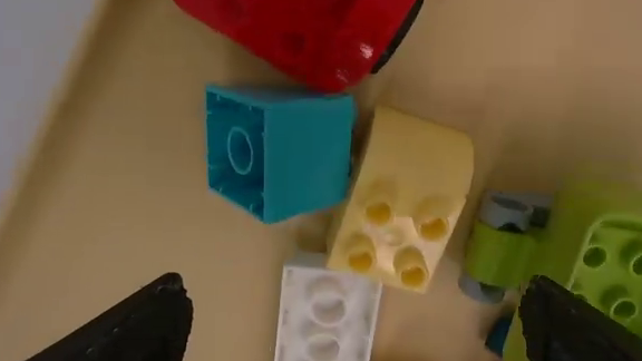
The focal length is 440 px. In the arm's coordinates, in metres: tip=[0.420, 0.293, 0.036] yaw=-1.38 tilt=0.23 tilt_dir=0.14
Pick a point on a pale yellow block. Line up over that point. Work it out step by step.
Pale yellow block: pixel (400, 197)
Where the gripper would land: (352, 233)
Offset right in the picture: about 0.014 m
Offset up in the picture: about 0.010 m
Picture right, in the arm's axes = (cos(yaw), sin(yaw)) = (cos(-1.38), sin(-1.38)) = (0.190, -0.982)
Picture up, in the arm's axes = (-sin(yaw), cos(yaw)) = (0.982, 0.190)
Move = offset right * picture right + offset up * picture up = 0.014 * (0.190, -0.982) + 0.010 * (0.982, 0.190) = (0.012, -0.012) m
New position = tip + move = (0.420, 0.293) + (0.012, -0.012) = (0.432, 0.281) m
Length of the move = sqrt(0.012^2 + (-0.012)^2) = 0.017 m
Lined up to begin with (within 0.02 m)? 0.017 < 0.02, so yes
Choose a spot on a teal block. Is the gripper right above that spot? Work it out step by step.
Teal block: pixel (281, 152)
Where the gripper would land: (352, 233)
Offset right in the picture: about -0.017 m
Offset up in the picture: about 0.028 m
Picture right, in the arm's axes = (cos(yaw), sin(yaw)) = (cos(-1.38), sin(-1.38)) = (0.190, -0.982)
Picture up, in the arm's axes = (-sin(yaw), cos(yaw)) = (0.982, 0.190)
Move = offset right * picture right + offset up * picture up = -0.017 * (0.190, -0.982) + 0.028 * (0.982, 0.190) = (0.024, 0.022) m
New position = tip + move = (0.420, 0.293) + (0.024, 0.022) = (0.444, 0.315) m
Length of the move = sqrt(0.024^2 + 0.022^2) = 0.033 m
Lined up (within 0.02 m)? 0.033 >= 0.02, so no
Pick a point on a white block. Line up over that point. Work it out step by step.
White block: pixel (326, 331)
Where the gripper would land: (352, 233)
Offset right in the picture: about -0.009 m
Offset up in the picture: about -0.043 m
Picture right, in the arm's axes = (cos(yaw), sin(yaw)) = (cos(-1.38), sin(-1.38)) = (0.190, -0.982)
Picture up, in the arm's axes = (-sin(yaw), cos(yaw)) = (0.982, 0.190)
Move = offset right * picture right + offset up * picture up = -0.009 * (0.190, -0.982) + (-0.043) * (0.982, 0.190) = (-0.044, 0.001) m
New position = tip + move = (0.420, 0.293) + (-0.044, 0.001) = (0.376, 0.294) m
Length of the move = sqrt((-0.044)^2 + 0.001^2) = 0.044 m
Lined up to begin with (within 0.02 m)? 0.044 >= 0.02, so no
